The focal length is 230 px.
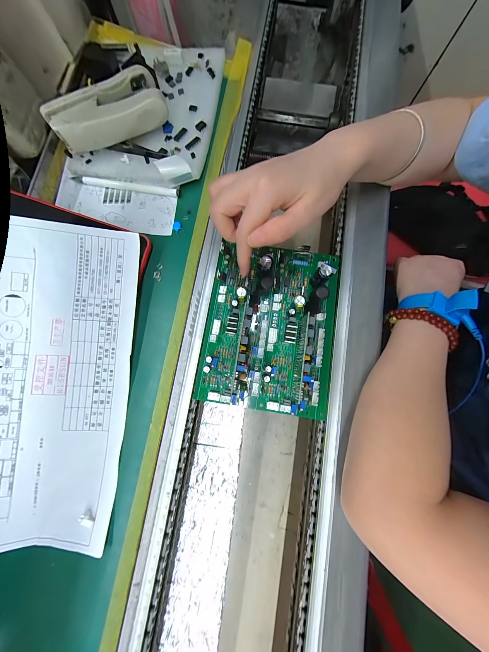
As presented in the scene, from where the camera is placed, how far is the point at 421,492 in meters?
0.15

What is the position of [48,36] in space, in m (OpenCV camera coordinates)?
(-0.267, -0.394, 0.309)

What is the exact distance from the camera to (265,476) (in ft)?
1.03

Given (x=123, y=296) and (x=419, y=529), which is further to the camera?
(x=123, y=296)

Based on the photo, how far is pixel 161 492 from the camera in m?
0.21

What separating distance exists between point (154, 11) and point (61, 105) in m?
0.24

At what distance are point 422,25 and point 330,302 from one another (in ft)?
1.98

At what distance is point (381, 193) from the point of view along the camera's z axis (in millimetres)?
260

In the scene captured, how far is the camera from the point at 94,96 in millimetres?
232

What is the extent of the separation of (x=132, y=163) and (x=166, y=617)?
0.54 meters

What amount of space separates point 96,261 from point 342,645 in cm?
40.1

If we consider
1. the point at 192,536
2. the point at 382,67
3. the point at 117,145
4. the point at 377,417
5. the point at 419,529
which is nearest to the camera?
the point at 419,529

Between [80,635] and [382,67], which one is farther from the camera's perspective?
[382,67]

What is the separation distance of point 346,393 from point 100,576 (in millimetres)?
288

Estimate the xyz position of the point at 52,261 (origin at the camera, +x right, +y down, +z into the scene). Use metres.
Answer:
(-0.183, -0.061, 0.217)

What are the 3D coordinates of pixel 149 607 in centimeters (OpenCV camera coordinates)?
(-8.4, 24.9, 20.1)

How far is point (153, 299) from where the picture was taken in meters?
0.24

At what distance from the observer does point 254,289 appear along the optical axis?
25.2 centimetres

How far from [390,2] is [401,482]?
70.4 cm

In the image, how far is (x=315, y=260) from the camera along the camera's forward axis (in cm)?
25.8

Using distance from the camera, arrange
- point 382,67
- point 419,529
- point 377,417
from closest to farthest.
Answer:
point 419,529
point 377,417
point 382,67

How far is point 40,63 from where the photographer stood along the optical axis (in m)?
0.31

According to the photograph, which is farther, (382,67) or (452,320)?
(382,67)
